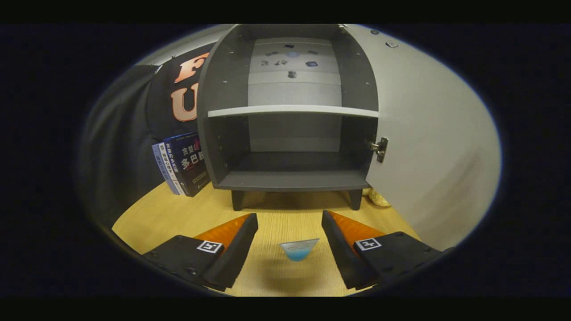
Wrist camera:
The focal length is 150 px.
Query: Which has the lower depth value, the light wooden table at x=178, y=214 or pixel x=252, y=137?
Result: the light wooden table at x=178, y=214
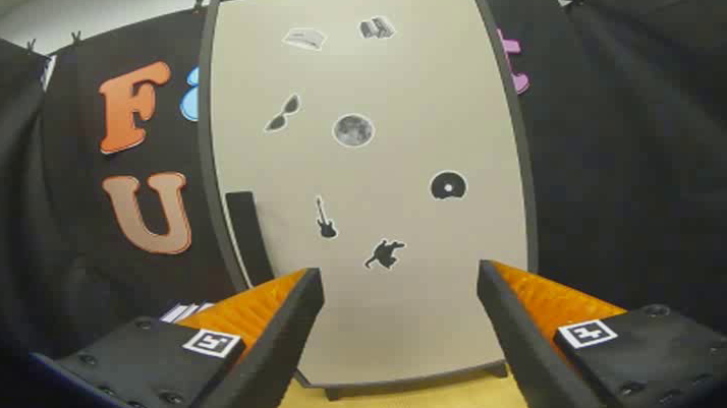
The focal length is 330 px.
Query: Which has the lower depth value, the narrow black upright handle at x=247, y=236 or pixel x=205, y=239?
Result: the narrow black upright handle at x=247, y=236
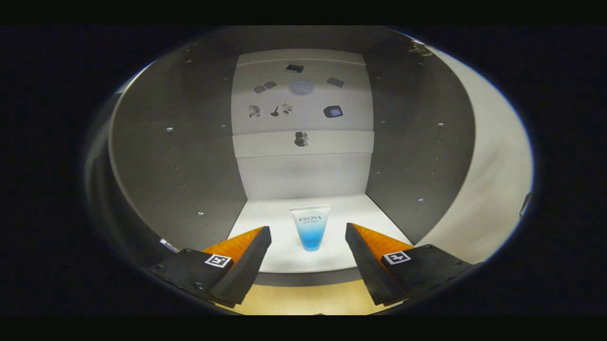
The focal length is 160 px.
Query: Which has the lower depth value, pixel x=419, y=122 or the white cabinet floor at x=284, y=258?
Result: pixel x=419, y=122
